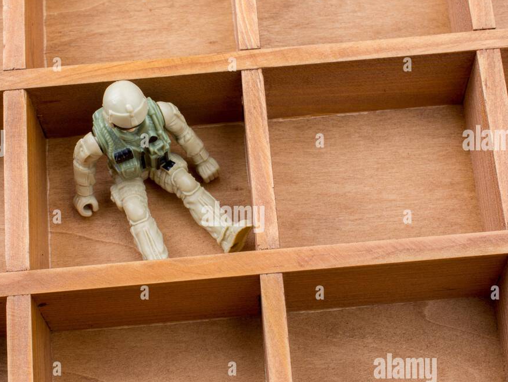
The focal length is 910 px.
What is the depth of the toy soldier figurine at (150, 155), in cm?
23.4
